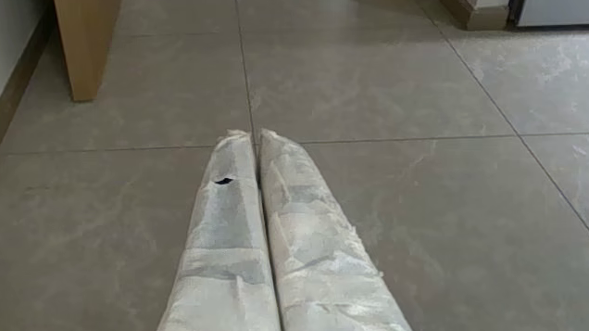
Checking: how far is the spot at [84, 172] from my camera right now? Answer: 1.28 m.
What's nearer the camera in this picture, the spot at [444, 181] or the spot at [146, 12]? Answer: The spot at [444, 181].
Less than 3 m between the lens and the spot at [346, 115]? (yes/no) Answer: Yes.
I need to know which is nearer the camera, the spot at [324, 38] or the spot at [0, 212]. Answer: The spot at [0, 212].
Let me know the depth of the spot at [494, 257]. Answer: 1.16 m.
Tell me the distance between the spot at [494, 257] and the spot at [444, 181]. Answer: 0.22 m.
